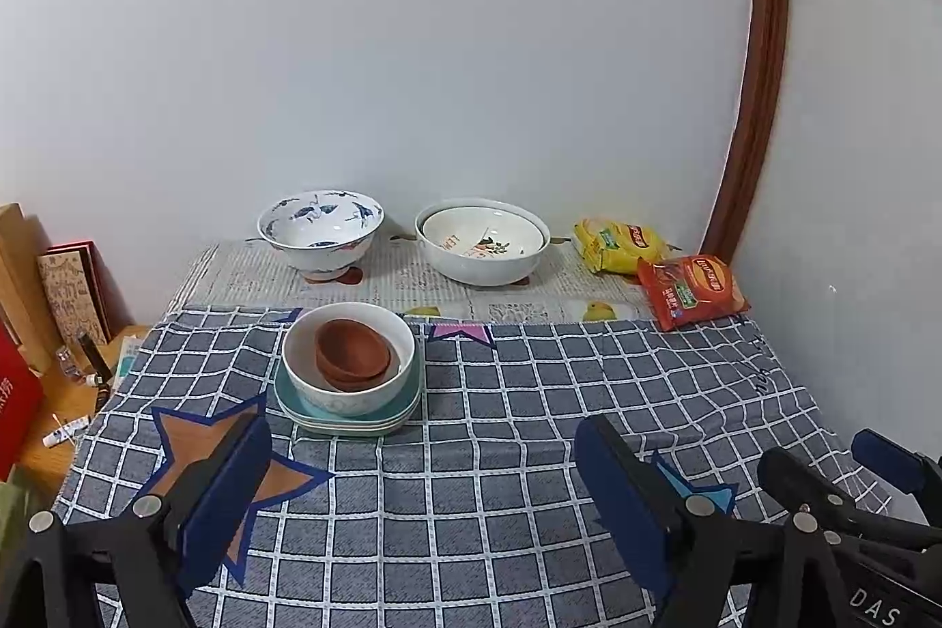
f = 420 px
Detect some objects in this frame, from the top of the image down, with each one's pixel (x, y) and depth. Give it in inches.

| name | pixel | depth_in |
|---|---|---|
| blue floral white bowl | [320, 234] | 25.2 |
| white bowl | [484, 242] | 25.9 |
| yellow chip bag | [603, 245] | 23.7 |
| red snack bag | [682, 291] | 20.3 |
| white bowl | [297, 350] | 15.0 |
| brown bowl | [351, 355] | 15.7 |

